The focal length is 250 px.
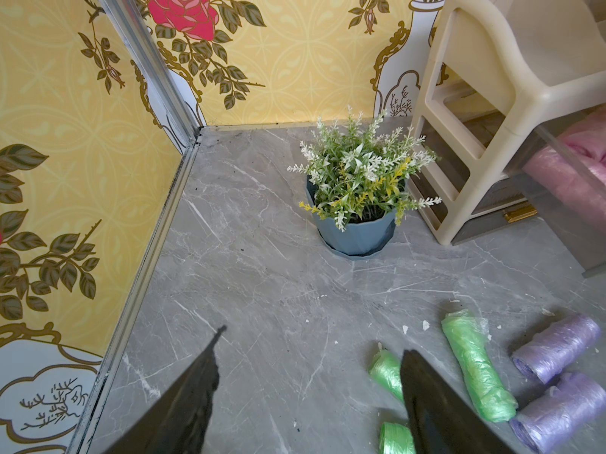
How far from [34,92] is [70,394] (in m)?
0.396

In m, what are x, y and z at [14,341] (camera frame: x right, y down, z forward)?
(-0.350, 0.131, 0.315)

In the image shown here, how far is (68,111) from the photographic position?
370 mm

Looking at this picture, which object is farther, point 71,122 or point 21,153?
point 71,122

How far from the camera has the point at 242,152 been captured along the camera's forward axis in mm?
579

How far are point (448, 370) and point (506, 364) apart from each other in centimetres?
7.4

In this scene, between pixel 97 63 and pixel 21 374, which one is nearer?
pixel 21 374

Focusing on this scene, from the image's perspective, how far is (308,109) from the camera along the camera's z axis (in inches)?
23.89

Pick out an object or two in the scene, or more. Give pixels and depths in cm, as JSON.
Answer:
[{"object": "green rolls", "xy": [477, 366], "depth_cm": 30.3}]

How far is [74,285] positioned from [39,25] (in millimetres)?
335

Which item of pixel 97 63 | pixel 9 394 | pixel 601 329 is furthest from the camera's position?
pixel 97 63

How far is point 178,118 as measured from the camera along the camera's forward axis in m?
0.608

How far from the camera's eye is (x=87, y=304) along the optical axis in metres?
0.403

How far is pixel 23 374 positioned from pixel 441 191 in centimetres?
58.9

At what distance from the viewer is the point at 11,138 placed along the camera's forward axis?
1.005 ft

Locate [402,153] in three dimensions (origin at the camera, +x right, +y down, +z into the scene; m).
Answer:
(0.107, -0.074, 0.271)

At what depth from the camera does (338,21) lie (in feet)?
1.510

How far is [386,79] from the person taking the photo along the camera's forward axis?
0.543 m
